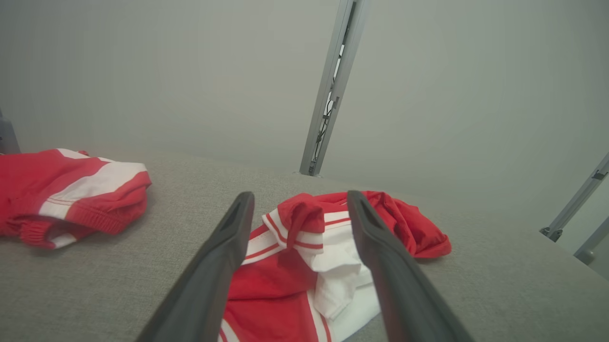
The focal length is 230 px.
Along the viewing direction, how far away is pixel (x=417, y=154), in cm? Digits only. 76.4
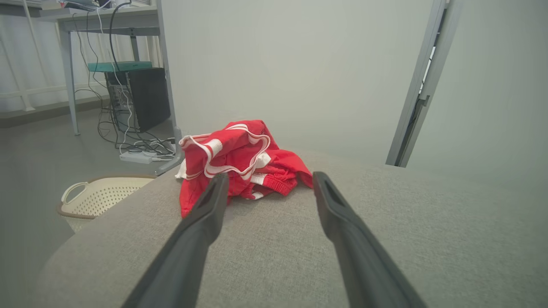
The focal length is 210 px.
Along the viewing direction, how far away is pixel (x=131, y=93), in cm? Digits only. 144.5
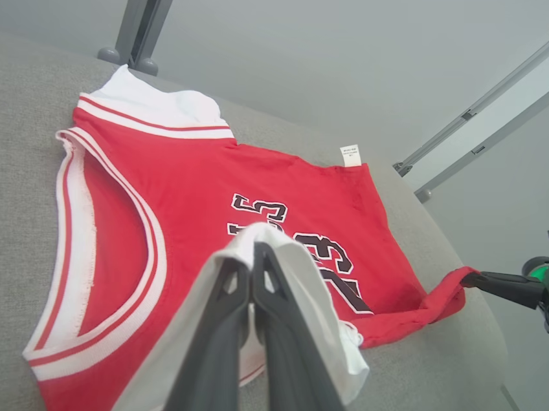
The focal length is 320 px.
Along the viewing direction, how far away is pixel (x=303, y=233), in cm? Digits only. 33.3
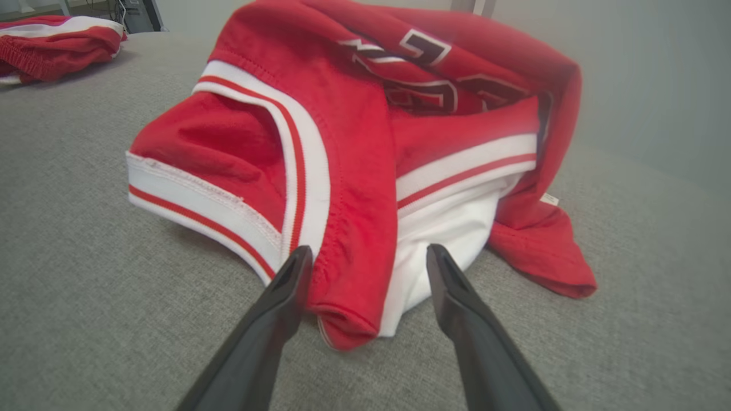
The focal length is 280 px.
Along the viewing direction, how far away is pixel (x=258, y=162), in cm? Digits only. 13.6
